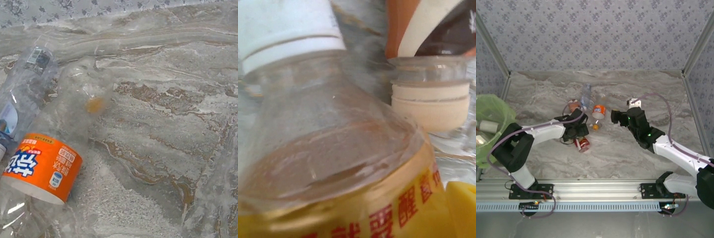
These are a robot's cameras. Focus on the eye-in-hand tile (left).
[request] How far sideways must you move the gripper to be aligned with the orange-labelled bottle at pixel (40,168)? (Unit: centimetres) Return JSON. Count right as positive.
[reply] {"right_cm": -7.0}
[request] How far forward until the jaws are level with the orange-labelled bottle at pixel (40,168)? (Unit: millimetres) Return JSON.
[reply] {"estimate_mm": 124}
